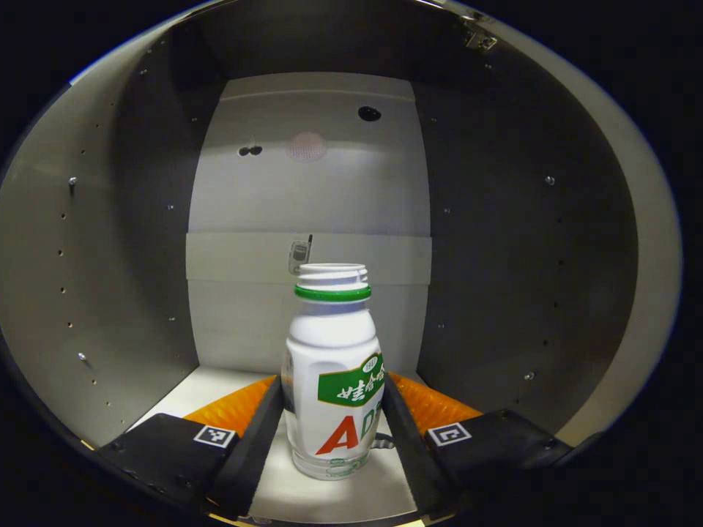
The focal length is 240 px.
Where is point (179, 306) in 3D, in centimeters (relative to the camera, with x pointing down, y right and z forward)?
(6.8, -23.6, 25.6)

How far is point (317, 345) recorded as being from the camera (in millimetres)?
106

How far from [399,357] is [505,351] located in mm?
206

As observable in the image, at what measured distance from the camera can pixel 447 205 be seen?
0.835ft

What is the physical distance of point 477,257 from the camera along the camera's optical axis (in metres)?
0.198

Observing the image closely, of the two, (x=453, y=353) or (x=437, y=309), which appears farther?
(x=437, y=309)

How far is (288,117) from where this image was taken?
287mm

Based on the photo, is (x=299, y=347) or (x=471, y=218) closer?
(x=299, y=347)

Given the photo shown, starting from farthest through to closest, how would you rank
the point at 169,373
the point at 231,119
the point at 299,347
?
1. the point at 231,119
2. the point at 169,373
3. the point at 299,347

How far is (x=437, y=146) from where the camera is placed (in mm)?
257

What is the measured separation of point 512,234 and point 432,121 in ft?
0.752

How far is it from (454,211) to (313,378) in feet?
0.765

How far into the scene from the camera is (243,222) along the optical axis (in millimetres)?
284

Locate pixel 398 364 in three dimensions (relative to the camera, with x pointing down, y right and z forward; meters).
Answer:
(0.175, 0.075, 0.323)

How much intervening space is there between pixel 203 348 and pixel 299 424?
0.892 ft

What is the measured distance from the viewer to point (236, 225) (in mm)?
283

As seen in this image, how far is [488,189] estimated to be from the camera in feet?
0.570

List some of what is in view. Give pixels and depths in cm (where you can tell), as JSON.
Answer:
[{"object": "lighter back panel", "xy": [310, 189], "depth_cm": 29.7}, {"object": "open cabinet", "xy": [83, 241]}, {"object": "white plastic drink bottle", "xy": [333, 380], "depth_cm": 10.0}]
